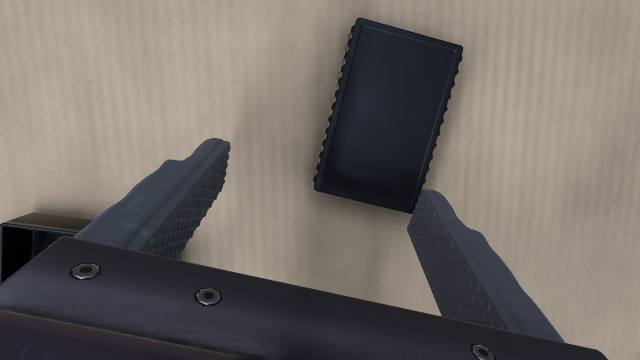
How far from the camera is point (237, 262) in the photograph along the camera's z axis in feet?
0.879

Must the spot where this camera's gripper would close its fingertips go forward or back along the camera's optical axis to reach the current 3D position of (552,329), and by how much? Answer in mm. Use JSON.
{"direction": "back", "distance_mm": 84}

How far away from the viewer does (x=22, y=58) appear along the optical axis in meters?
0.242

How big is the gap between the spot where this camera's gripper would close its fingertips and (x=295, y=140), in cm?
7.9

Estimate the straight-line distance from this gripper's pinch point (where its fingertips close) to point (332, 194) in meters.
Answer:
0.056

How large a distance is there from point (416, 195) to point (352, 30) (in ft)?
0.354

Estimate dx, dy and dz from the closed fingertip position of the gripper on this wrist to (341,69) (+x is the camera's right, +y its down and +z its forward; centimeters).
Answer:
(1.2, -7.0, 4.5)

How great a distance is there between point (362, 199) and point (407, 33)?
0.103 m

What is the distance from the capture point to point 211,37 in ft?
0.801

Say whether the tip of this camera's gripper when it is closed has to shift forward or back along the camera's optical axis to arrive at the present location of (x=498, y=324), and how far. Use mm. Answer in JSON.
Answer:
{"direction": "back", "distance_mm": 84}

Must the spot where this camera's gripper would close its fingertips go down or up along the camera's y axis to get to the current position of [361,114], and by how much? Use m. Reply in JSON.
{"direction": "up", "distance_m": 0.044}

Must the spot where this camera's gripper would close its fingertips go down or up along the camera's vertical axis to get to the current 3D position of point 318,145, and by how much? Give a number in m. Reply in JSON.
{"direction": "up", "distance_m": 0.027}

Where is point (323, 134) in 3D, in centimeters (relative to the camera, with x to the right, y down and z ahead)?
(0.2, -3.1, 25.8)

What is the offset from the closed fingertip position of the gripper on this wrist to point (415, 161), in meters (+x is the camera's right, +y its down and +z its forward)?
(0.058, -0.015, 0.054)

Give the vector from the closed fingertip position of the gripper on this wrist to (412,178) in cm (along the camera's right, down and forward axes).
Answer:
(5.7, -0.5, 5.6)

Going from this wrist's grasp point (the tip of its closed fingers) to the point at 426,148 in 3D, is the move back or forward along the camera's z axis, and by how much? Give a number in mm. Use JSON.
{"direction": "forward", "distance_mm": 53}

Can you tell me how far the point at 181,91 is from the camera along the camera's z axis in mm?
248

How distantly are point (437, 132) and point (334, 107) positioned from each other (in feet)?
0.215

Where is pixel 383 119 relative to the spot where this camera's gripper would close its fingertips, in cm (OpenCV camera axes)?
(3.8, -4.1, 4.9)

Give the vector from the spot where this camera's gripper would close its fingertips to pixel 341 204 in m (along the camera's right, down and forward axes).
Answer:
(0.014, 0.013, 0.079)
